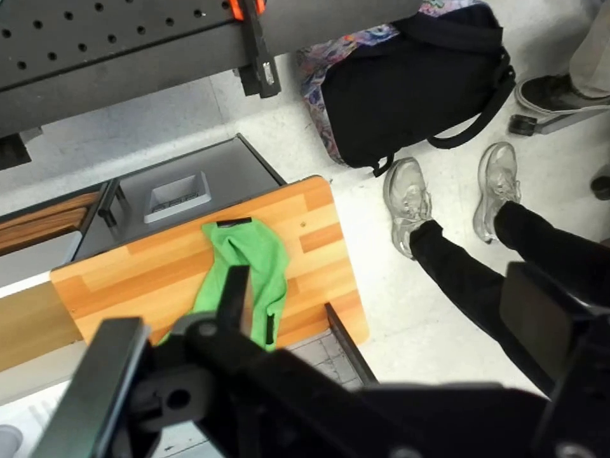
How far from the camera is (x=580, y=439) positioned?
0.234 feet

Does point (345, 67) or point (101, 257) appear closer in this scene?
point (101, 257)

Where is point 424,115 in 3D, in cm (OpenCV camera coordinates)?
(26.8, -25.4, 104.6)

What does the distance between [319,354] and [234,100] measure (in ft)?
2.29

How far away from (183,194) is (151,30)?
0.47m

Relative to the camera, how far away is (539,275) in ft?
0.47

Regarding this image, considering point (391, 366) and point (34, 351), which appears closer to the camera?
point (34, 351)

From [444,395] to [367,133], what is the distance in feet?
3.31

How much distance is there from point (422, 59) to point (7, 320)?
2.972 feet

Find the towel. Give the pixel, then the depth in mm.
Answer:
(253, 254), 635 mm

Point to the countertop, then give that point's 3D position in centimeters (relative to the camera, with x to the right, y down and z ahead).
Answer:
(129, 274), at (-23.8, 6.2, 63.2)

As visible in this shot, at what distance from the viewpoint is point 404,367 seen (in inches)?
61.66

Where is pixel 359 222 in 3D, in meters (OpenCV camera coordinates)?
(0.155, -0.019, 1.333)

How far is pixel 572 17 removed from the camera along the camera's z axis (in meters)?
1.25

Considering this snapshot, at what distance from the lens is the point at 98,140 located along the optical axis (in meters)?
1.11

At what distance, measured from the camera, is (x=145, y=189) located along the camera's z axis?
0.93 meters

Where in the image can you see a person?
(466, 274)

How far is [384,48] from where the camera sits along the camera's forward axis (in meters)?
0.97

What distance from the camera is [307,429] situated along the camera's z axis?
0.254 ft

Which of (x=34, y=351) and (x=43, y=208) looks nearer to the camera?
(x=34, y=351)
